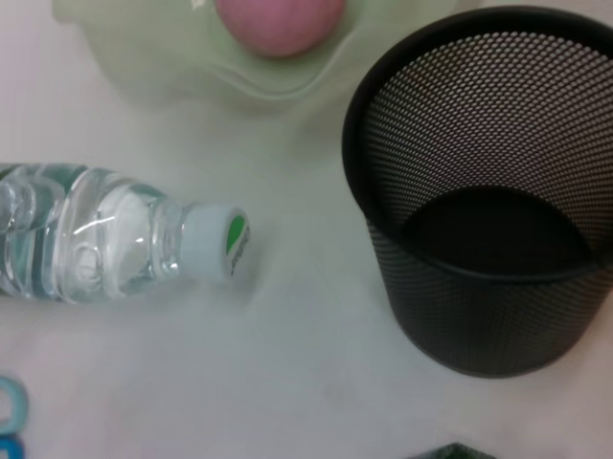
Measured from the camera, the peach at (x=278, y=25) is 10.6 in away.
From where the picture was taken, the pen holder at (x=484, y=190) is about 9.8 in away.
Between the bottle at (x=105, y=250) and the pen holder at (x=484, y=190), the distance is 6.3 in.
In this image, the depth of the bottle at (x=105, y=250) is roughly 9.2 in.
Relative to the camera, point (x=66, y=197) is deeper than point (x=475, y=44) by 2.4 in.
The 3D distance between point (x=166, y=338) and the peach at (x=278, y=25) comes to 6.0 in.
By my estimate, point (x=166, y=338) is 10.2 in from the camera.
